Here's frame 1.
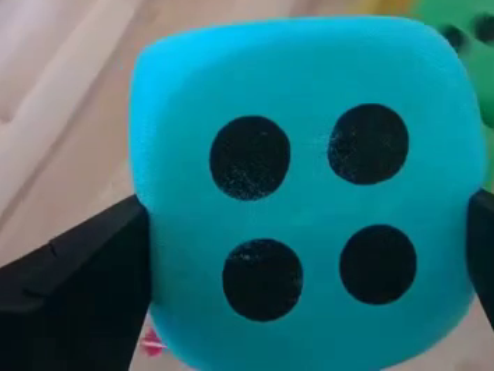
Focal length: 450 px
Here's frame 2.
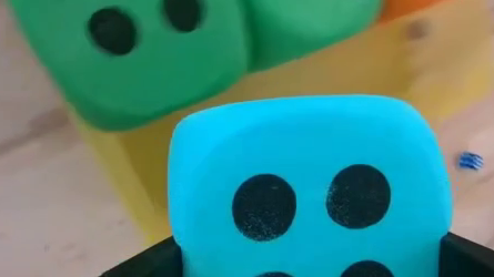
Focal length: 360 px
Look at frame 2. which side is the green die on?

Left

